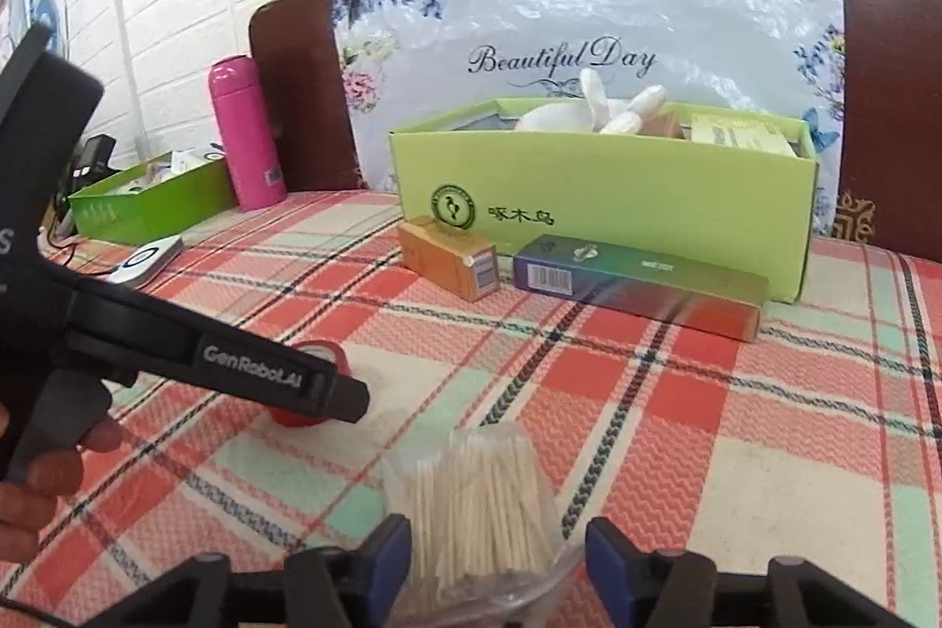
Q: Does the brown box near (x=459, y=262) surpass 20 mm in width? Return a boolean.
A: True
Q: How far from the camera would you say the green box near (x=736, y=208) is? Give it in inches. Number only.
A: 10.3
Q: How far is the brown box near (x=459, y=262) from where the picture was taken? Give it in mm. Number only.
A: 305
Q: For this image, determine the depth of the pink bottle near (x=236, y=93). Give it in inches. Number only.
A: 19.7
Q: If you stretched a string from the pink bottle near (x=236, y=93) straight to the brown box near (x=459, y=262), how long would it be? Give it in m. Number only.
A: 0.429
